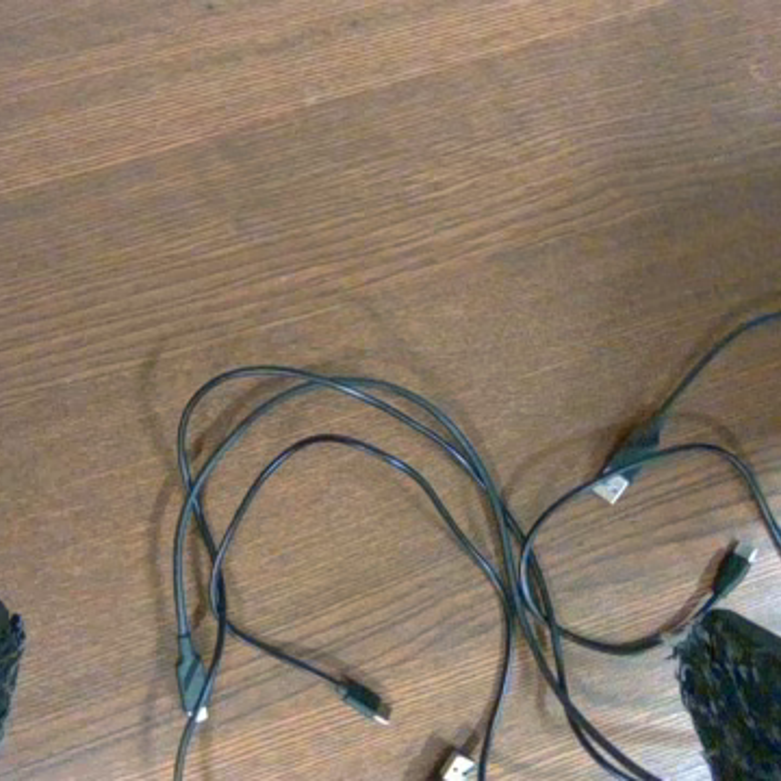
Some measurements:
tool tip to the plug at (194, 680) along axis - 15.6 centimeters
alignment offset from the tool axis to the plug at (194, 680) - 7.7 centimeters left; 18.4 centimeters down
